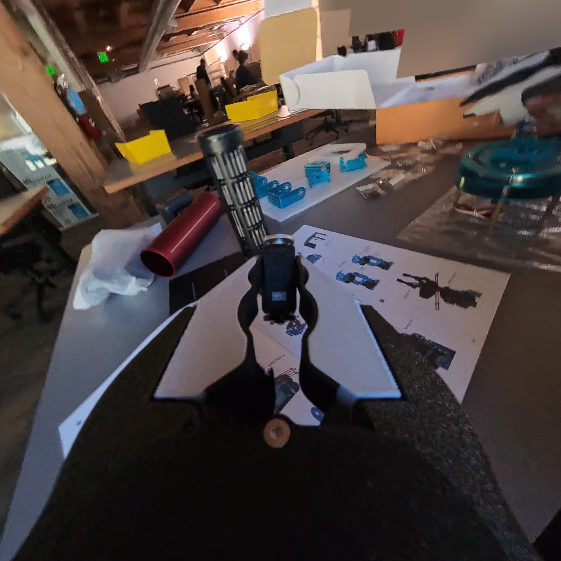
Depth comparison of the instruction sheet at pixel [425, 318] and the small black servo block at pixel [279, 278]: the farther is the instruction sheet.
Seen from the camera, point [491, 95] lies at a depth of thirty-six centimetres.
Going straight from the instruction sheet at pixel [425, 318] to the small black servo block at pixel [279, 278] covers nineteen centimetres.
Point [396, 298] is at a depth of twenty-seven centimetres.
